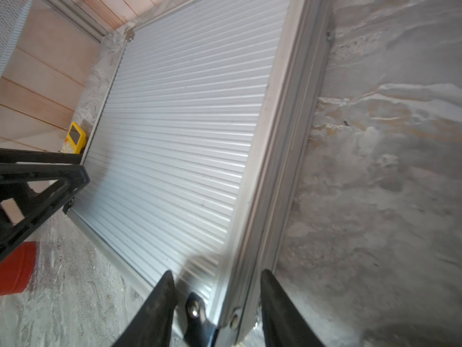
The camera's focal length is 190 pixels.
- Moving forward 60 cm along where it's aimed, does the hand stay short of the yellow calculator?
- no
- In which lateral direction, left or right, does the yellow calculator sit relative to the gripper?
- left
